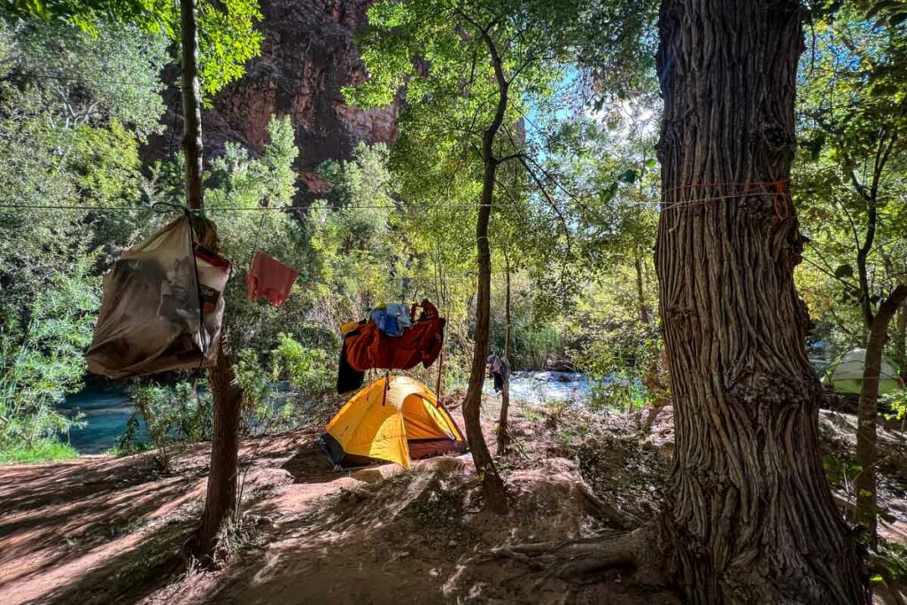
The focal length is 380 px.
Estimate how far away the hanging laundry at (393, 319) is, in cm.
307.6
